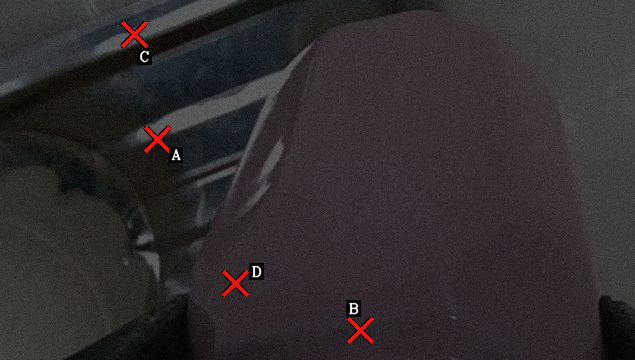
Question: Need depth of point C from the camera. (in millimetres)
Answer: 264 millimetres

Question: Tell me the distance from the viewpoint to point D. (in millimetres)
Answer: 110 millimetres

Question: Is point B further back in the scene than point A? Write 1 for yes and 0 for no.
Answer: 0

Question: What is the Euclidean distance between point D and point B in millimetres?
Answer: 23 millimetres

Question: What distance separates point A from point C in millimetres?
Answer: 40 millimetres

